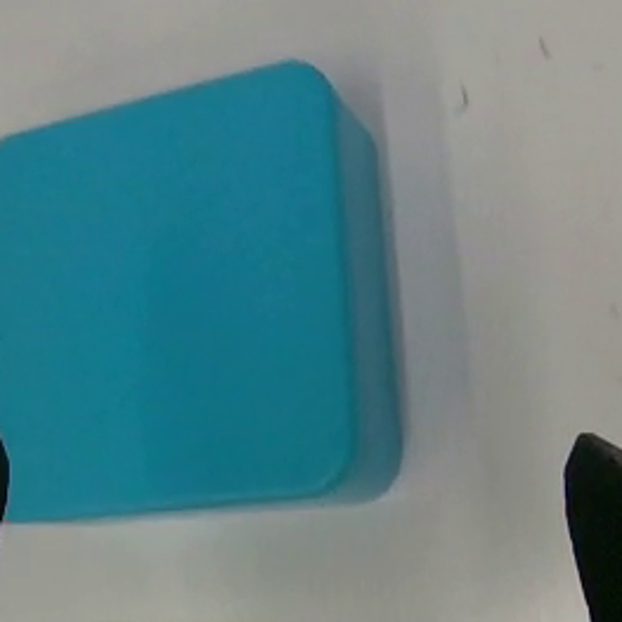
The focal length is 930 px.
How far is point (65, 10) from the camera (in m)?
0.53
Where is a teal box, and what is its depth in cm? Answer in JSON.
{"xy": [183, 348], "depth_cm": 37.7}
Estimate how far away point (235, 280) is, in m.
0.37
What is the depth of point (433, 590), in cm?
38.7
